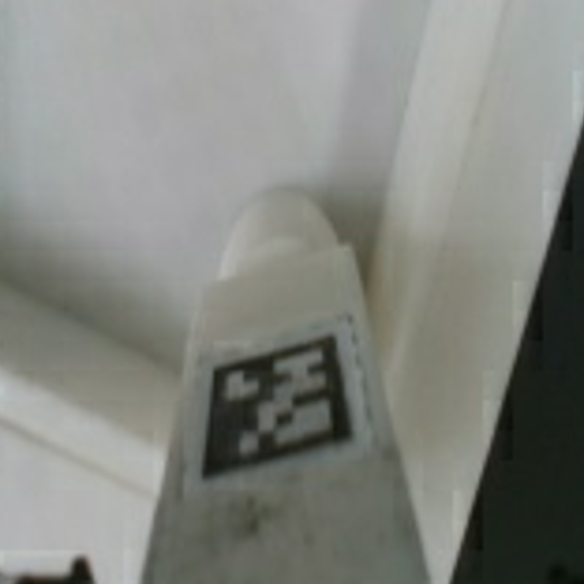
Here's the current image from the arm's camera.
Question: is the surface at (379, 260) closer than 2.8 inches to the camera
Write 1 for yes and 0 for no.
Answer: 0

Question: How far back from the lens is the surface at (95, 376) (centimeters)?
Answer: Looks like 13.5 centimeters.

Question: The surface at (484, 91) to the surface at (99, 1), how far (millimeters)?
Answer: About 84 millimeters.

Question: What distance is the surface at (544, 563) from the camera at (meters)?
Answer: About 0.166 meters.

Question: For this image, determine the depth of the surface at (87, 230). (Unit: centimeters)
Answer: Maybe 14.3 centimeters.

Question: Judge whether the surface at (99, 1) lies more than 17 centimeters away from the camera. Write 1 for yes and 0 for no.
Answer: 0

